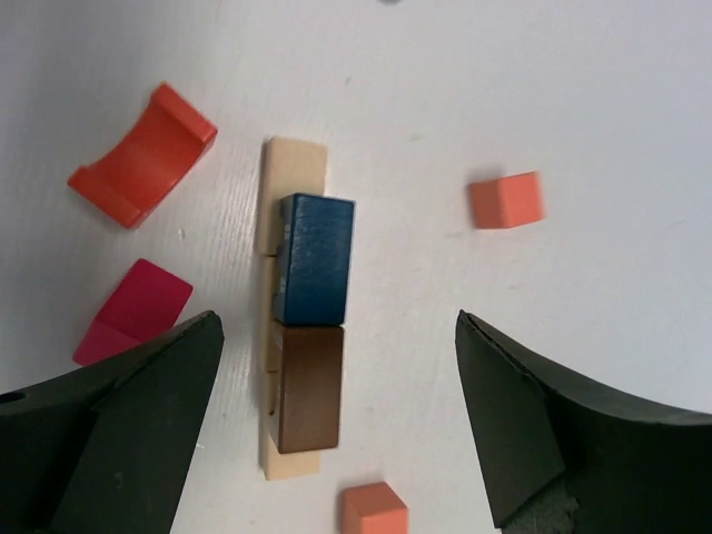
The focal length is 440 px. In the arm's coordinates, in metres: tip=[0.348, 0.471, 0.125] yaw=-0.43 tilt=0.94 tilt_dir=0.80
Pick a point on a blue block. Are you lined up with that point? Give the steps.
Blue block: pixel (315, 249)
Going straight down, the gripper lands at: (294, 307)
Error right in the image ≈ 0.009 m
Error up in the image ≈ 0.026 m
Image right, in the arm's axes = (cos(yaw), sin(yaw)) = (cos(-0.43), sin(-0.43)) = (0.909, -0.417)
Image up, in the arm's axes = (-sin(yaw), cos(yaw)) = (0.417, 0.909)
Move = error right · image right + error up · image up = 0.009 · (0.909, -0.417) + 0.026 · (0.417, 0.909) = (0.019, 0.020) m
New position = tip + move = (0.348, 0.471) + (0.019, 0.020) = (0.367, 0.491) m
Distance to move = √(0.019² + 0.020²) = 0.028 m
Lined up (within 0.02 m)? 0.028 ≥ 0.02, so no
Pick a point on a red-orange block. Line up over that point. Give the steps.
Red-orange block: pixel (505, 203)
Going straight down, the gripper lands at: (294, 307)
Error right in the image ≈ 0.129 m
Error up in the image ≈ 0.056 m
Image right, in the arm's axes = (cos(yaw), sin(yaw)) = (cos(-0.43), sin(-0.43)) = (0.909, -0.417)
Image up, in the arm's axes = (-sin(yaw), cos(yaw)) = (0.417, 0.909)
Move = error right · image right + error up · image up = 0.129 · (0.909, -0.417) + 0.056 · (0.417, 0.909) = (0.141, -0.003) m
New position = tip + move = (0.348, 0.471) + (0.141, -0.003) = (0.489, 0.468) m
Distance to move = √(0.141² + (-0.003)²) = 0.141 m
Lined up to begin with (within 0.02 m)? 0.141 ≥ 0.02, so no
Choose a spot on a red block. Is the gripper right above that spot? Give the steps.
Red block: pixel (147, 303)
Going straight down, the gripper lands at: (294, 307)
Error right in the image ≈ -0.061 m
Error up in the image ≈ 0.001 m
Image right, in the arm's axes = (cos(yaw), sin(yaw)) = (cos(-0.43), sin(-0.43)) = (0.909, -0.417)
Image up, in the arm's axes = (-sin(yaw), cos(yaw)) = (0.417, 0.909)
Move = error right · image right + error up · image up = -0.061 · (0.909, -0.417) + 0.001 · (0.417, 0.909) = (-0.055, 0.026) m
New position = tip + move = (0.348, 0.471) + (-0.055, 0.026) = (0.293, 0.497) m
Distance to move = √((-0.055)² + 0.026²) = 0.061 m
Lined up (within 0.02 m)? 0.061 ≥ 0.02, so no
